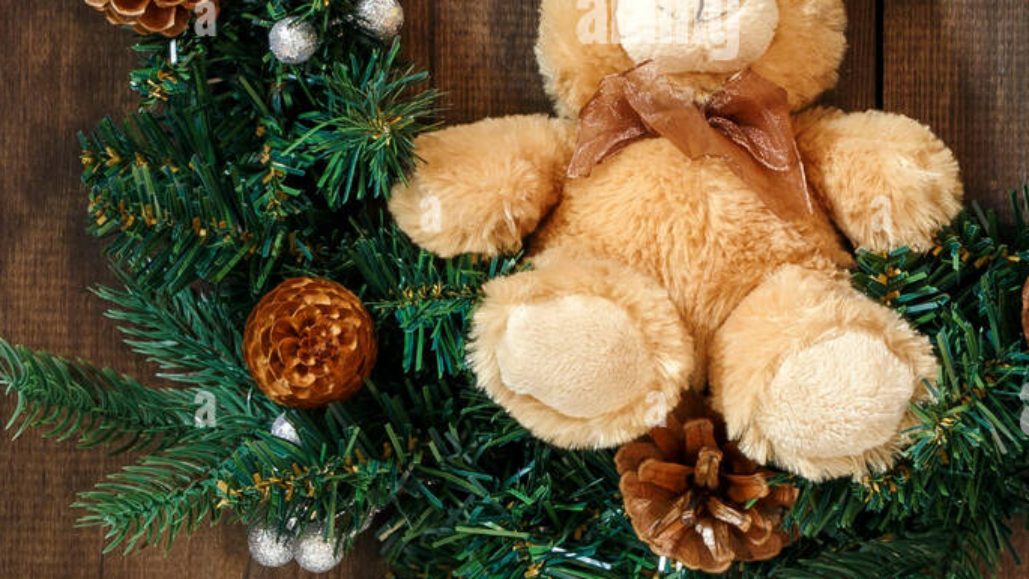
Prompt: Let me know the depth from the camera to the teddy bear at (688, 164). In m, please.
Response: 0.599 m.

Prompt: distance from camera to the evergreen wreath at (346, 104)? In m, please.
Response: 0.591 m.

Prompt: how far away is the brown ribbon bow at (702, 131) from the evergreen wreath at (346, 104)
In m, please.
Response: 0.102 m.

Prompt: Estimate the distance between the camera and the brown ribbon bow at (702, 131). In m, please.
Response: 0.593 m.

